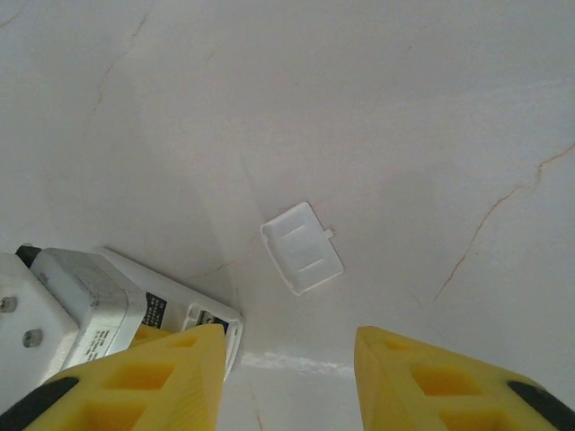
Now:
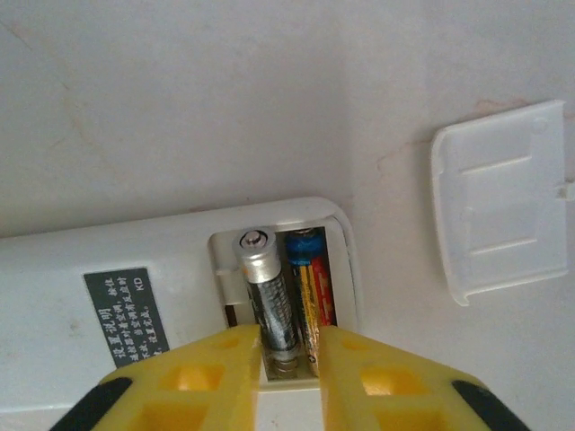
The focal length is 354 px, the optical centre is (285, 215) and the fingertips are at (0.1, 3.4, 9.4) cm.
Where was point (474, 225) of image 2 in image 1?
[296, 258]
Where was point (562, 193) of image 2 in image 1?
[325, 235]
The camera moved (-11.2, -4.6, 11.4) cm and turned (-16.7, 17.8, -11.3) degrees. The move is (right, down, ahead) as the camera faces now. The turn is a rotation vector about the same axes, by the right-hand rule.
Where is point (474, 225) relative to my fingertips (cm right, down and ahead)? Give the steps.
In image 1: (296, 258)
Lens distortion: small
Corrected for the turn = (296, 258) rotated by (16.7, -17.8, 11.3) degrees = (184, 143)
Disparity in x = 184 - 474 = -290 px
Pixels from centre = 184 - 285 = -101 px
Depth = (focal length × move right - pixels from centre × move ahead) / disparity = (354 × (-11.2) - (-101) × 11.4) / (-290) = (-3964.8 - (-1151.4)) / (-290) = -2813.4 / (-290) = 9.7 cm
Right of the camera = (x - centre x) × depth / focal length = (474 - 285) × 9.7 / 354 = 5.2 cm
Down from the camera = (y - centre y) × depth / focal length = (225 - 215) × 9.7 / 354 = 0.3 cm
Offset = (right, down, depth) - fingertips = (5.2, 0.3, 9.7) - (0.1, 3.4, 9.4) = (5.1, -3.1, 0.3) cm
Between the fingers? no
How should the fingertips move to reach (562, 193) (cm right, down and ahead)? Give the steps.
In image 1: (325, 235)
Lens distortion: small
Corrected for the turn = (325, 235) rotated by (16.7, -17.8, 11.3) degrees = (219, 126)
Disparity in x = 219 - 562 = -343 px
Pixels from centre = 219 - 285 = -66 px
Depth = (focal length × move right - pixels from centre × move ahead) / disparity = (354 × (-11.2) - (-66) × 11.4) / (-343) = (-3964.8 - (-752.4)) / (-343) = -3212.4 / (-343) = 9.4 cm
Right of the camera = (x - centre x) × depth / focal length = (562 - 285) × 9.4 / 354 = 7.4 cm
Down from the camera = (y - centre y) × depth / focal length = (193 - 215) × 9.4 / 354 = -0.6 cm
Offset = (right, down, depth) - fingertips = (7.4, -0.6, 9.4) - (0.1, 3.4, 9.4) = (7.3, -4.0, 0.0) cm
Between the fingers? no
